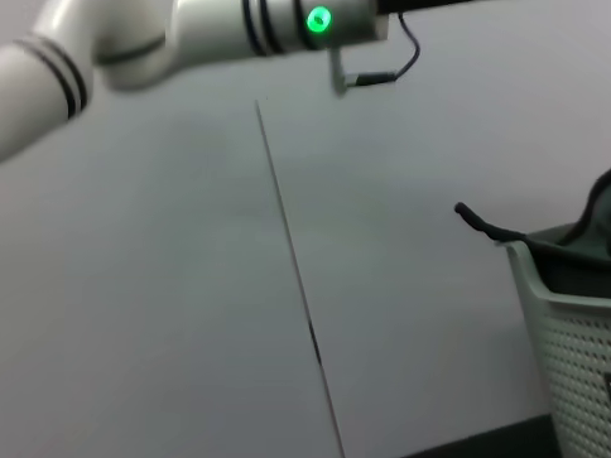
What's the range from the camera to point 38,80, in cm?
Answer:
Around 42.4cm.
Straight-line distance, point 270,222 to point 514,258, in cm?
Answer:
Around 25.4cm.
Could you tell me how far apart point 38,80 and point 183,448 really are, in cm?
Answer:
Around 39.4cm.
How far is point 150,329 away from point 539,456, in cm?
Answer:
Around 36.5cm.
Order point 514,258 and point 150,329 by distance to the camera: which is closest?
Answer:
Point 514,258.
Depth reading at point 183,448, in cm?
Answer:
Around 69.7cm.
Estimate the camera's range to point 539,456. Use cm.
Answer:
Around 67.7cm.
